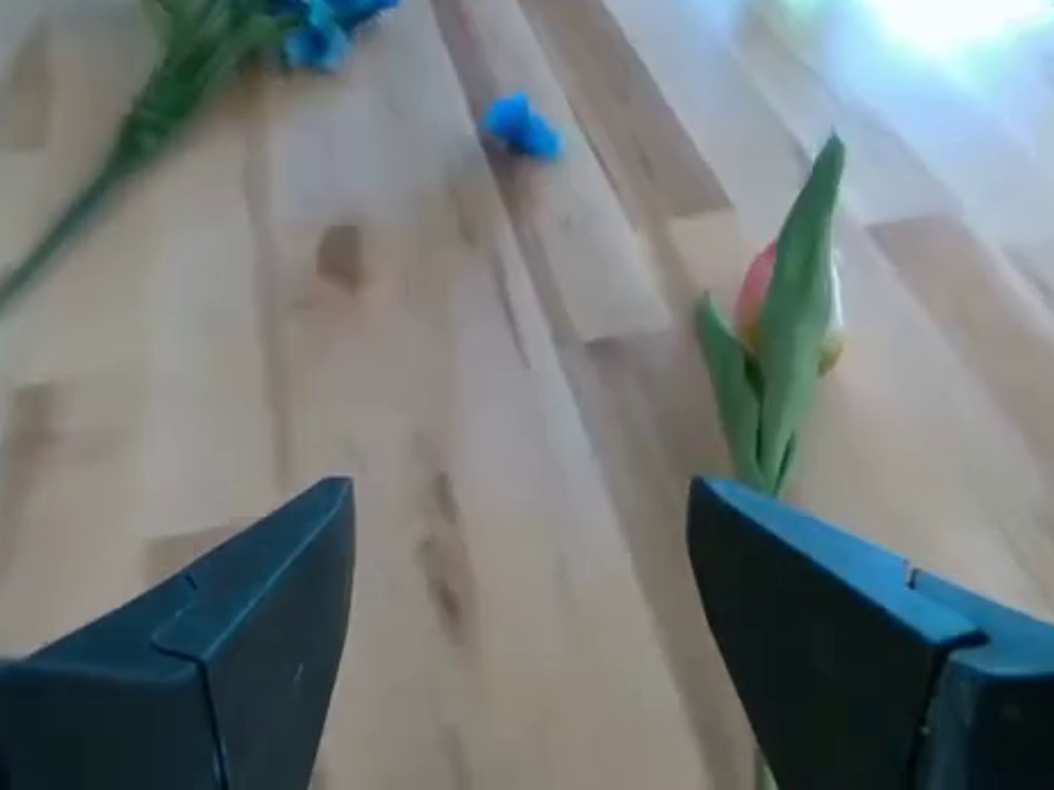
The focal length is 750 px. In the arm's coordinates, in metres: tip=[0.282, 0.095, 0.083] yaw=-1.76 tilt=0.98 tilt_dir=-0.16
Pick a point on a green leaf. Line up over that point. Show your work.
Green leaf: pixel (800, 290)
Going straight down, the gripper lands at: (524, 681)
Offset right in the image ≈ 0.083 m
Offset up in the image ≈ 0.099 m
Image right, in the arm's axes = (cos(yaw), sin(yaw)) = (cos(-1.76), sin(-1.76)) = (-0.188, -0.982)
Image up, in the arm's axes = (-sin(yaw), cos(yaw)) = (0.982, -0.188)
Move = offset right × image right + offset up × image up = 0.083 × (-0.188, -0.982) + 0.099 × (0.982, -0.188) = (0.082, -0.100) m
Target = tip + move = (0.282, 0.095) + (0.082, -0.100) = (0.364, -0.005) m
Distance to move = √(0.082² + (-0.100)²) = 0.129 m
Lined up to begin with (within 0.02 m)? 0.129 ≥ 0.02, so no
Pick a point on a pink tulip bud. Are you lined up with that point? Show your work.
Pink tulip bud: pixel (759, 274)
Going straight down, the gripper lands at: (524, 681)
Offset right in the image ≈ 0.078 m
Offset up in the image ≈ 0.116 m
Image right, in the arm's axes = (cos(yaw), sin(yaw)) = (cos(-1.76), sin(-1.76)) = (-0.188, -0.982)
Image up, in the arm's axes = (-sin(yaw), cos(yaw)) = (0.982, -0.188)
Move = offset right × image right + offset up × image up = 0.078 × (-0.188, -0.982) + 0.116 × (0.982, -0.188) = (0.099, -0.098) m
Target = tip + move = (0.282, 0.095) + (0.099, -0.098) = (0.381, -0.003) m
Distance to move = √(0.099² + (-0.098)²) = 0.139 m
Lined up (within 0.02 m)? 0.139 ≥ 0.02, so no
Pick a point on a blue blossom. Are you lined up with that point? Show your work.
Blue blossom: pixel (517, 128)
Going straight down, the gripper lands at: (524, 681)
Offset right in the image ≈ 0.005 m
Offset up in the image ≈ 0.213 m
Image right, in the arm's axes = (cos(yaw), sin(yaw)) = (cos(-1.76), sin(-1.76)) = (-0.188, -0.982)
Image up, in the arm's axes = (-sin(yaw), cos(yaw)) = (0.982, -0.188)
Move = offset right × image right + offset up × image up = 0.005 × (-0.188, -0.982) + 0.213 × (0.982, -0.188) = (0.208, -0.045) m
Target = tip + move = (0.282, 0.095) + (0.208, -0.045) = (0.490, 0.050) m
Distance to move = √(0.208² + (-0.045)²) = 0.213 m
Lined up (within 0.02 m)? 0.213 ≥ 0.02, so no
